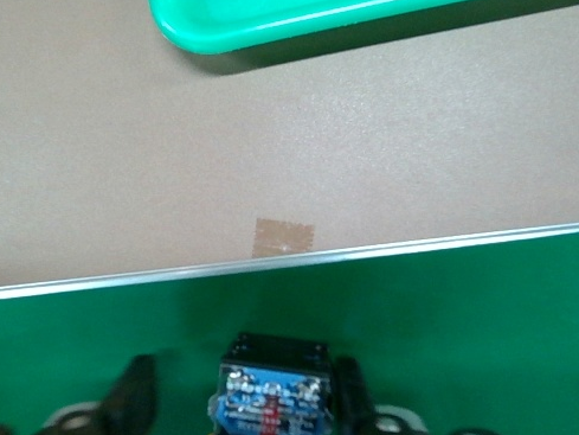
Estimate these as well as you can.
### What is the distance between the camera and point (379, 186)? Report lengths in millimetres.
223 mm.

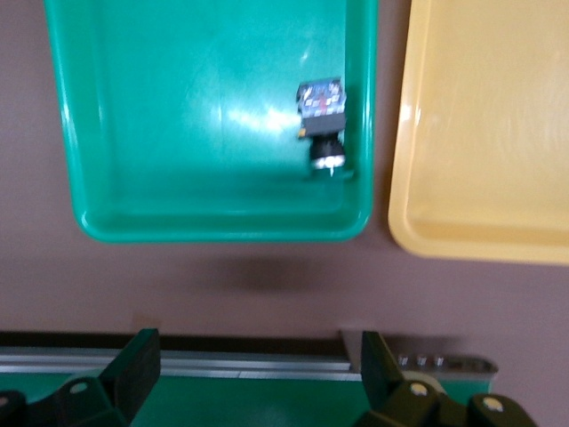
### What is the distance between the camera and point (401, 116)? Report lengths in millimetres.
265 mm.

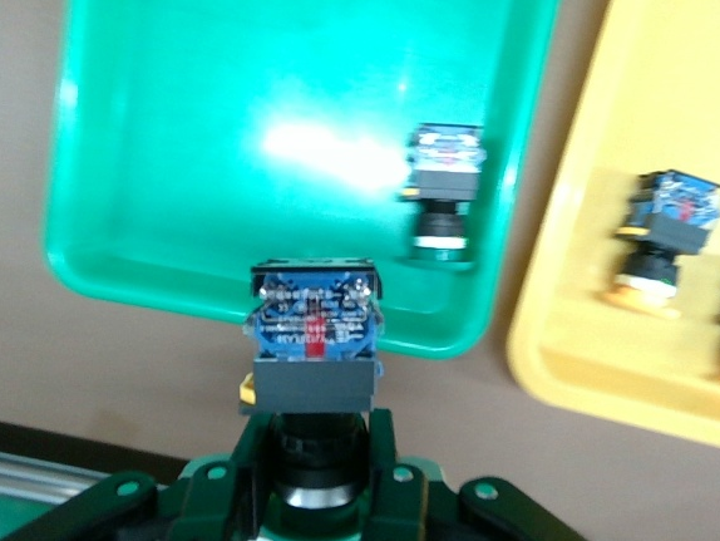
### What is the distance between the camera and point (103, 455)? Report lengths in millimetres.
310 mm.

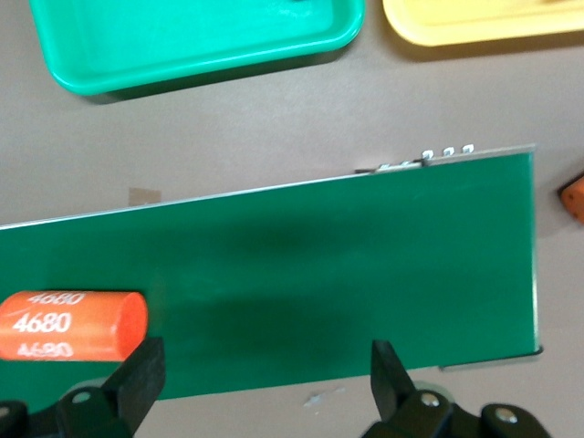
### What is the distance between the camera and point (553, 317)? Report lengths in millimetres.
331 mm.

